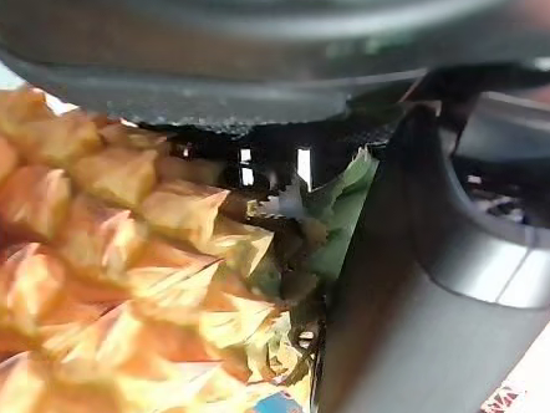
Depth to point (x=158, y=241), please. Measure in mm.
around 79mm

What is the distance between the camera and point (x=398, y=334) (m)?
around 0.056m

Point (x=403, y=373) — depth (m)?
around 0.060m

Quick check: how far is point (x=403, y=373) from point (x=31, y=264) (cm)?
around 6.9cm

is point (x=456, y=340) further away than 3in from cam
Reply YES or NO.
NO

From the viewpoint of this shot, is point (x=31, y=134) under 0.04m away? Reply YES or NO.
NO

